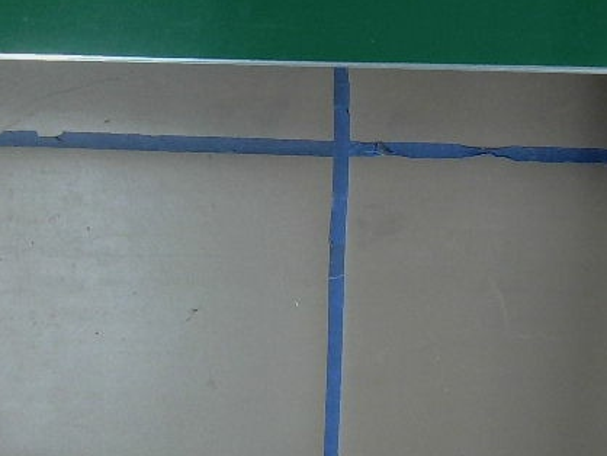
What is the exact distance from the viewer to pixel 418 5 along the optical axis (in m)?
0.346

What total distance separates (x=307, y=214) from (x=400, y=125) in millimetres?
83

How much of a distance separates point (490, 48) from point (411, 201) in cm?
12.3

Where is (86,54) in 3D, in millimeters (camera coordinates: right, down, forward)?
(-110, -89, 360)

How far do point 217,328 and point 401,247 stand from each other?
0.136 meters

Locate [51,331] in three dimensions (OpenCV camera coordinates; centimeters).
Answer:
(-16.9, 7.0, 46.9)

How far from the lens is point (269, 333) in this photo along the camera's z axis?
0.461m

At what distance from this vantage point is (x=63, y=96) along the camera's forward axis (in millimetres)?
440

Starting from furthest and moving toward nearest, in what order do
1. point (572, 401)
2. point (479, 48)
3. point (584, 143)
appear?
point (572, 401) → point (584, 143) → point (479, 48)

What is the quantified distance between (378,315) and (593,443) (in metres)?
0.182

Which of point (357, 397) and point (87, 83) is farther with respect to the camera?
point (357, 397)

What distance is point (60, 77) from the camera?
438 mm

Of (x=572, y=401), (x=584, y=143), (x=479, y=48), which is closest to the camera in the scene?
(x=479, y=48)

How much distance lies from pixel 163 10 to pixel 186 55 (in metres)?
0.025

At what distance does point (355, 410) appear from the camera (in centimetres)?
46.7

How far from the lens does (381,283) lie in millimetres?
451

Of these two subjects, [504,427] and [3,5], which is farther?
[504,427]

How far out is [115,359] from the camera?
0.470 m

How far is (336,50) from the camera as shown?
1.151 ft

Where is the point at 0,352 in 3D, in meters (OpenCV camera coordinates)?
(-0.204, 0.084, 0.473)

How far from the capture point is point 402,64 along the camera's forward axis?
34.9 centimetres

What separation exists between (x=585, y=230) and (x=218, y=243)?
0.244 meters
